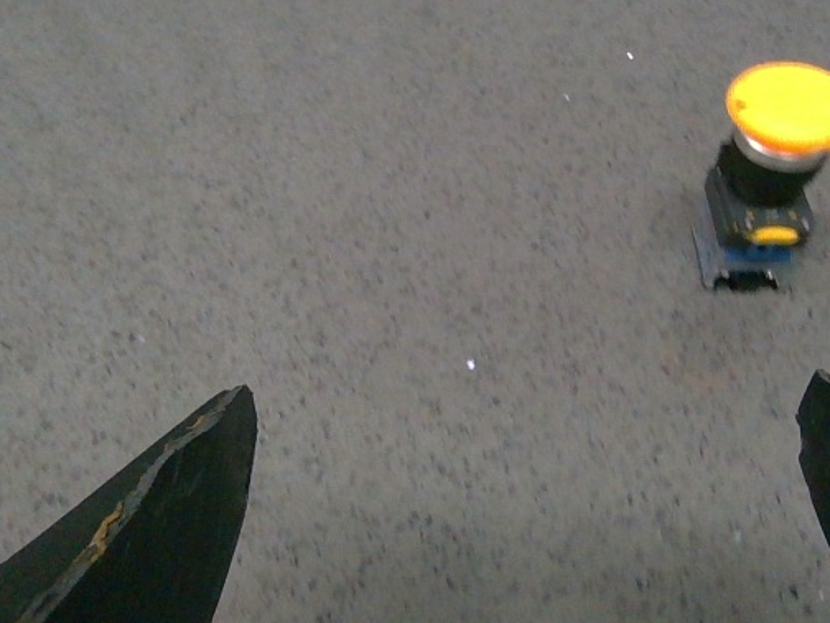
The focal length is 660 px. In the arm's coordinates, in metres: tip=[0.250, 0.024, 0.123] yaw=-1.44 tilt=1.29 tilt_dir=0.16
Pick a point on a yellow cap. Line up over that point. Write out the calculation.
Yellow cap: at (797, 109)
Spot straight below the gripper: (508, 606)
Error right in the picture ≈ 0.093 m
Error up in the picture ≈ 0.118 m
Picture right, in the arm's axes = (cos(yaw), sin(yaw)) = (cos(-1.44), sin(-1.44)) = (0.130, -0.991)
Picture up, in the arm's axes = (-sin(yaw), cos(yaw)) = (0.991, 0.130)
Move = error right × picture right + error up × picture up = 0.093 × (0.130, -0.991) + 0.118 × (0.991, 0.130) = (0.129, -0.077) m
Goal = tip + move = (0.250, 0.024) + (0.129, -0.077) = (0.379, -0.053) m
Length of the move = √(0.129² + (-0.077)²) = 0.150 m
Lined up before the move (within 0.02 m)? 0.150 ≥ 0.02, so no
